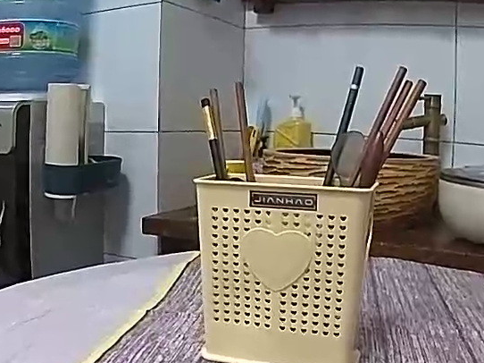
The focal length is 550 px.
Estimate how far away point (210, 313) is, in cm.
46.1
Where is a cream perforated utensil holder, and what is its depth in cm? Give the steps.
Pixel: (281, 243)
Endpoints: (202, 266), (362, 280)
Size in the image = sqrt((362 - 202)**2 + (280 - 266)**2) = 161 px
Physical size ~ 13.0 cm
Distance from the camera = focal length * physical size / size in the image = 550 * 13.0 / 161 = 44.4 cm
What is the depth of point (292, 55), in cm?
144.7
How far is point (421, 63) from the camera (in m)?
1.30
